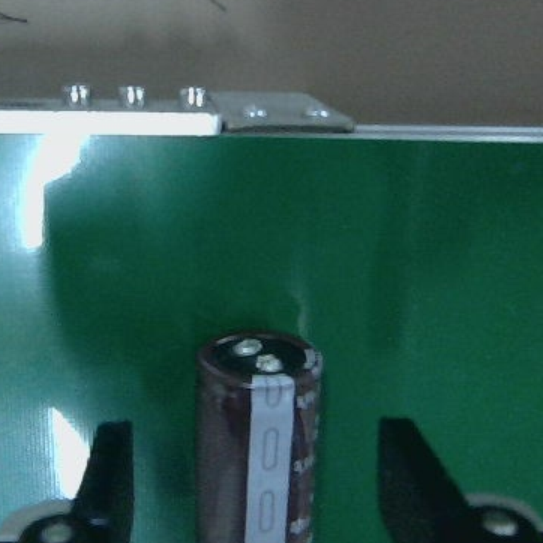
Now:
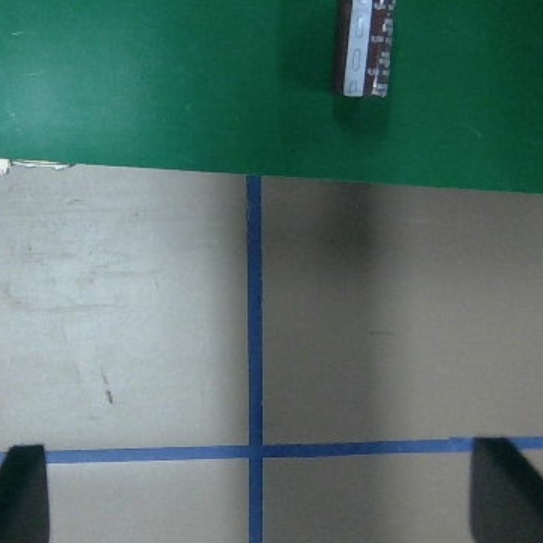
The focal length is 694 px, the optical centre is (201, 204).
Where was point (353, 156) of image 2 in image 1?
out of view
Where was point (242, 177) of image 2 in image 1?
hidden
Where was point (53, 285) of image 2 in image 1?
out of view
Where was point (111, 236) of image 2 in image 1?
out of view
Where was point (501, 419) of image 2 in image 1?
out of view
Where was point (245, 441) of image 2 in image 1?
out of view
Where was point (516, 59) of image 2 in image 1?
out of view
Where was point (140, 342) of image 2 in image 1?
out of view
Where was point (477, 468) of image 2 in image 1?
on the gripper
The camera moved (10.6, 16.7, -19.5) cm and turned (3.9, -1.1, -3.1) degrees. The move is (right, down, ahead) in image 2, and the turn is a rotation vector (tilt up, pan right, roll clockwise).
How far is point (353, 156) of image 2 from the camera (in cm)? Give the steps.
Same point in image 1: out of view, so can't triangulate
Estimated depth ~ 39.0 cm
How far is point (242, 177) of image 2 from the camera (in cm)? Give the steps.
Same point in image 1: hidden, so can't triangulate
Estimated depth ~ 46.4 cm
